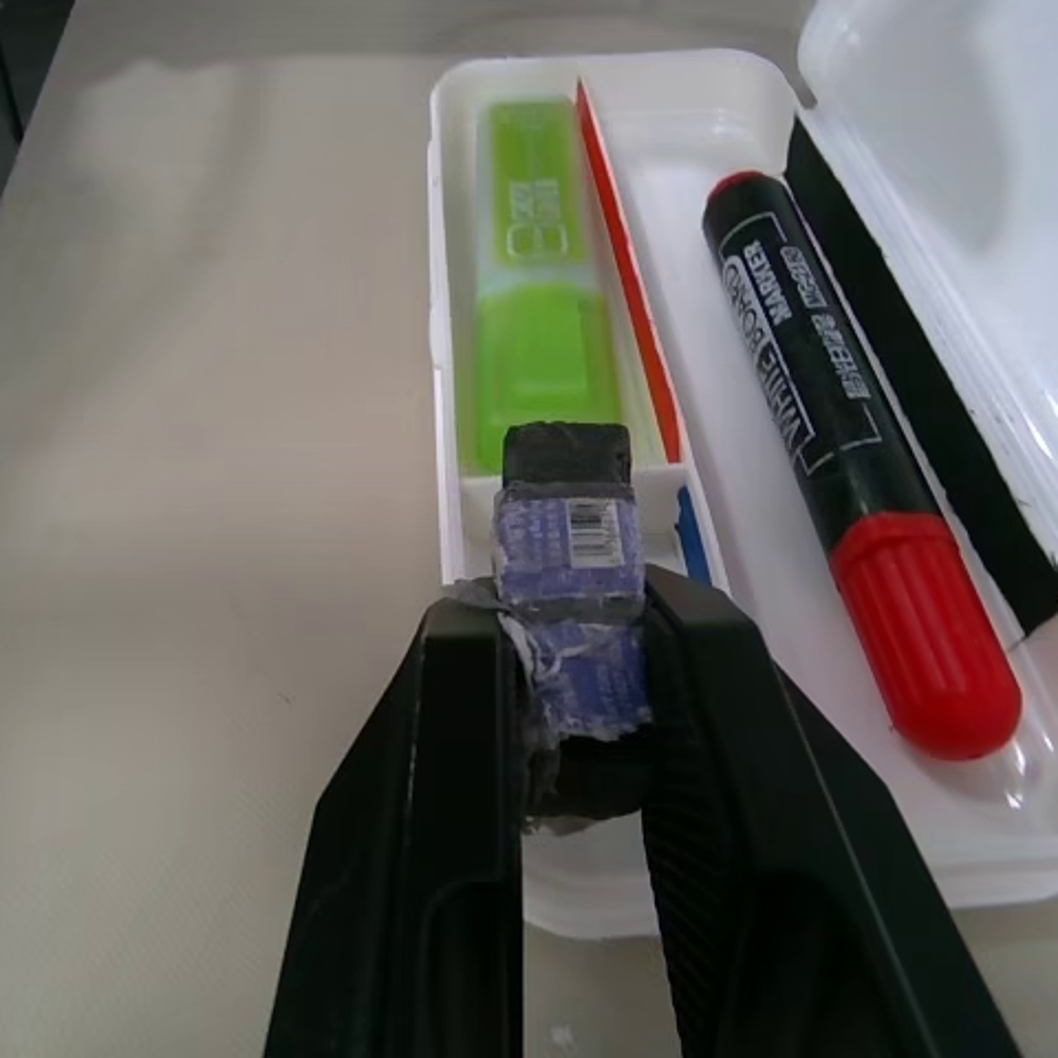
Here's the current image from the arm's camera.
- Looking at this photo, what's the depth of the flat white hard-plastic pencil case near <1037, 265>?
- 16.9 centimeters
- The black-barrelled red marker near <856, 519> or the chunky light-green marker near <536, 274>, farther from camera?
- The chunky light-green marker
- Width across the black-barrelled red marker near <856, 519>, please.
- 1.9 centimeters
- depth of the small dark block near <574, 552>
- 8.7 centimeters
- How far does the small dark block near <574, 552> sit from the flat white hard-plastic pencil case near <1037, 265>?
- 13.9 centimeters
